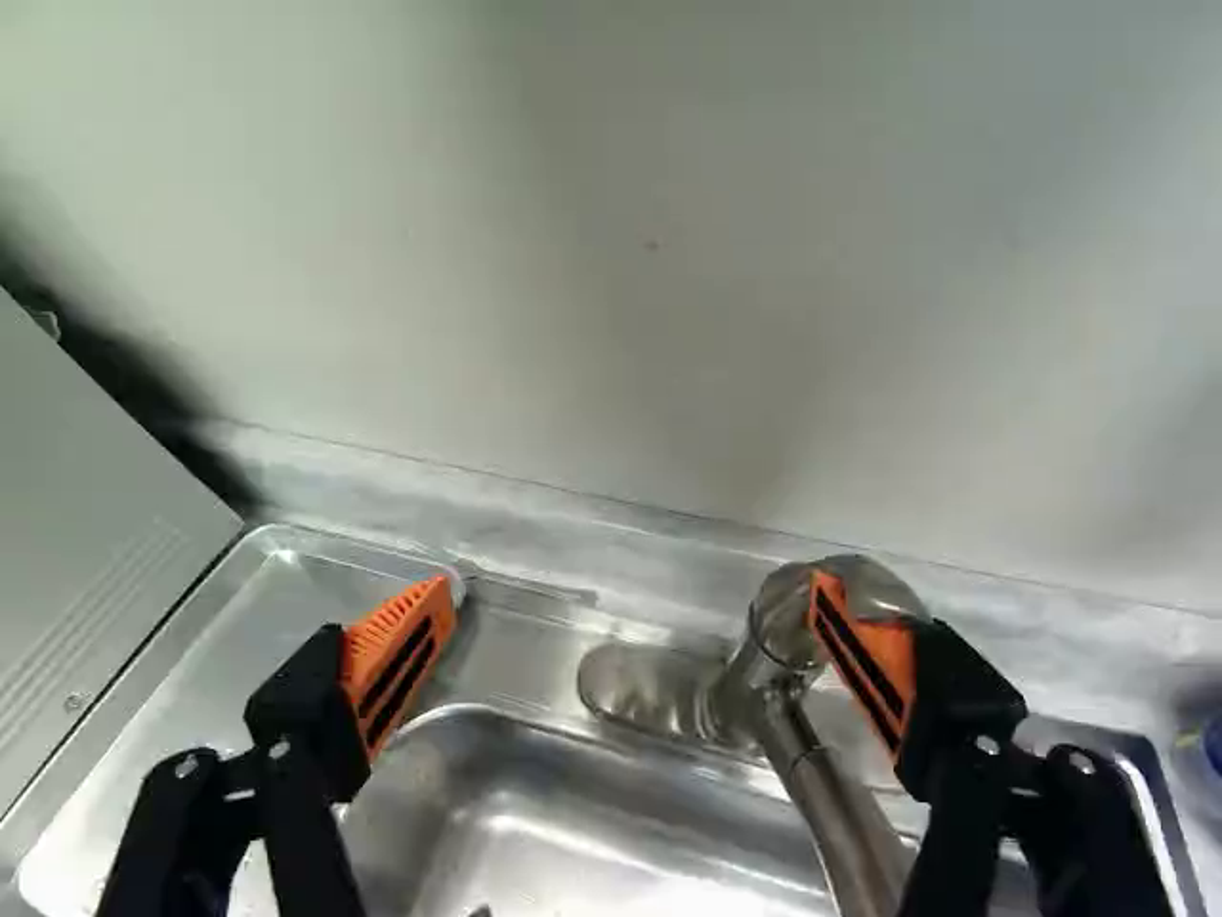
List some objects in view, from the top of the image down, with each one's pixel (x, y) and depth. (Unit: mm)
- metal faucet: [753, 698], 250 mm
- stainless steel sink: [503, 795], 462 mm

